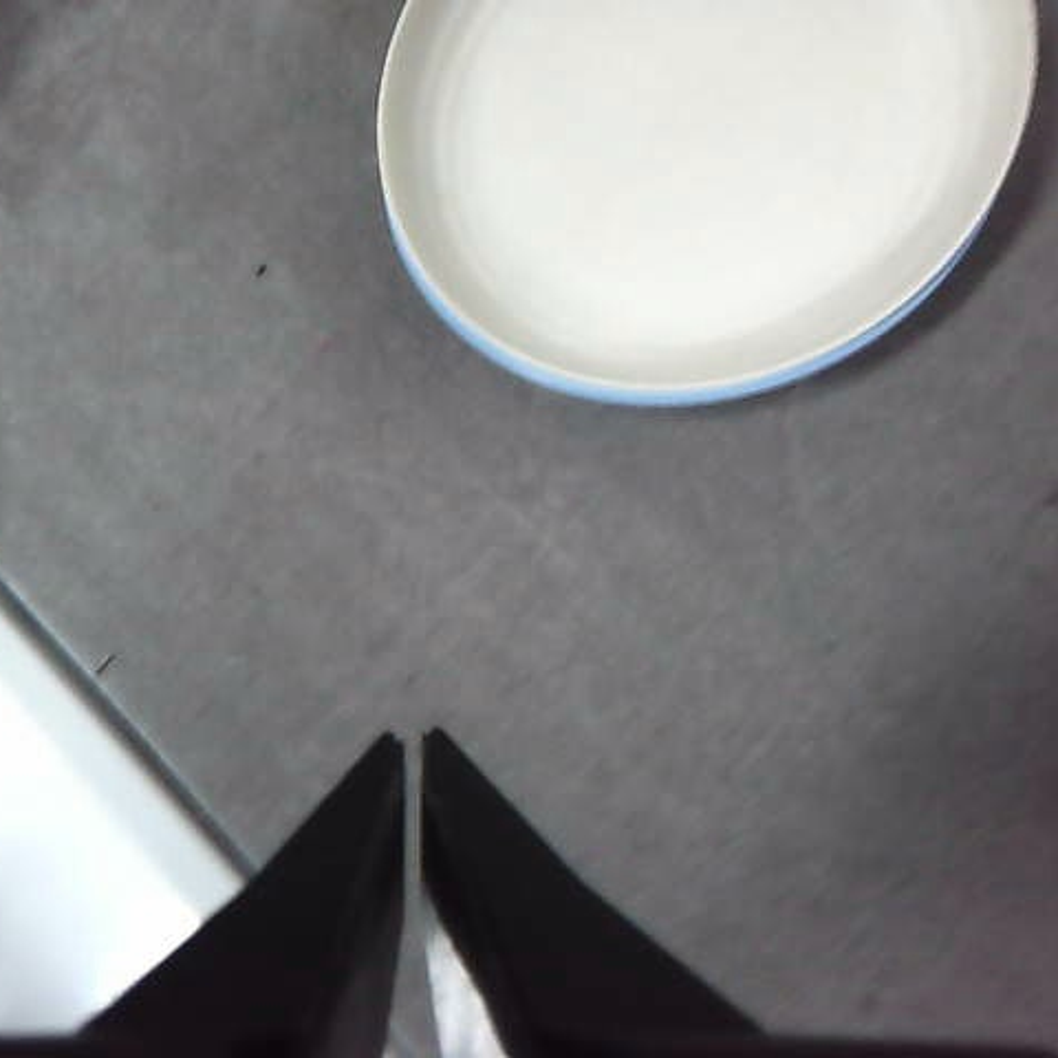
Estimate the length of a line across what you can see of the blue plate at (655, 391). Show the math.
Physical size ≈ 18.6 cm
Opposite edges: (384, 203), (992, 203)
Apparent size = 992 − 384 = 608 px
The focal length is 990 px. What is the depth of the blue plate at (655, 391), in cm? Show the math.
Distance = focal length × physical size ÷ apparent size = 990 × 18.6 ÷ 608 = 30.3 cm
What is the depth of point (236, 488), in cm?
36.2
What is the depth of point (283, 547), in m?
0.35
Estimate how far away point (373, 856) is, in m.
0.09
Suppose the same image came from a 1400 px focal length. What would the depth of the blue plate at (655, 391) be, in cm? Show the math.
Distance = focal length × physical size ÷ apparent size = 1400 × 18.6 ÷ 608 = 42.8 cm
